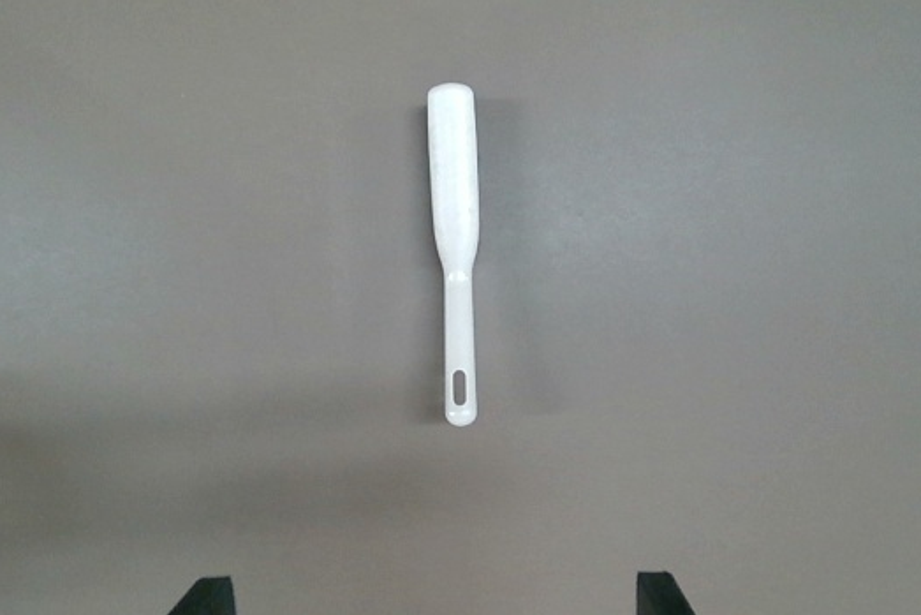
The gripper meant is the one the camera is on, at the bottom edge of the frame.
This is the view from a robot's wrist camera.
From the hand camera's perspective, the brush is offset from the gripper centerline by 87 mm up.
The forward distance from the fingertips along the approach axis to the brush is 406 mm.
